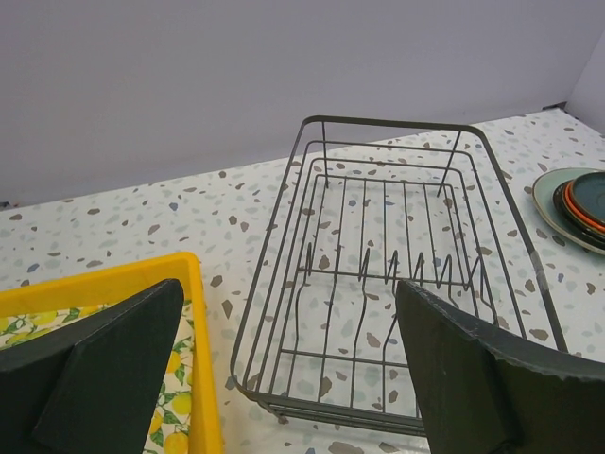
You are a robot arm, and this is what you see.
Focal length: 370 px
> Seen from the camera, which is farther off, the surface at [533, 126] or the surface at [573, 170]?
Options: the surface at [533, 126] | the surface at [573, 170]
the surface at [533, 126]
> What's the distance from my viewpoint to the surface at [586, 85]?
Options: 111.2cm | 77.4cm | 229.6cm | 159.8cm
77.4cm
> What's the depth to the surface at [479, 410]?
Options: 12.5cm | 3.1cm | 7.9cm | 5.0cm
7.9cm
